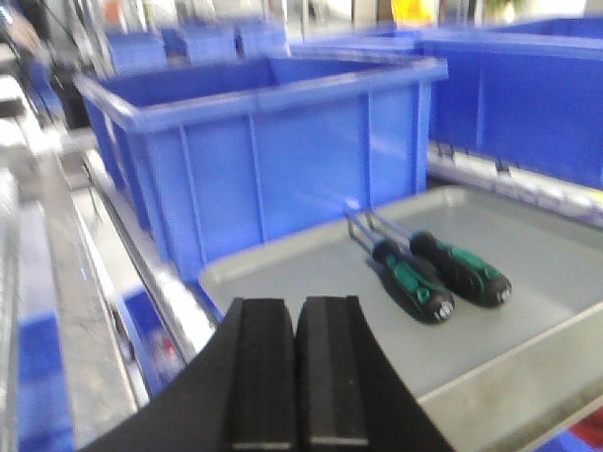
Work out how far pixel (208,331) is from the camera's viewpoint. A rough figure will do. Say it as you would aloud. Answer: forty centimetres
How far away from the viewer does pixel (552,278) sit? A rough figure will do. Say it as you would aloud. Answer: forty-two centimetres
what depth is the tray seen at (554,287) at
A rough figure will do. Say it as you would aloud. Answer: forty-one centimetres
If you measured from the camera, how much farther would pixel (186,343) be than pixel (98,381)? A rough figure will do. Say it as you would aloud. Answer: seven centimetres
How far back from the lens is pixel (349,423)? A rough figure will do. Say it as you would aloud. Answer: eight centimetres
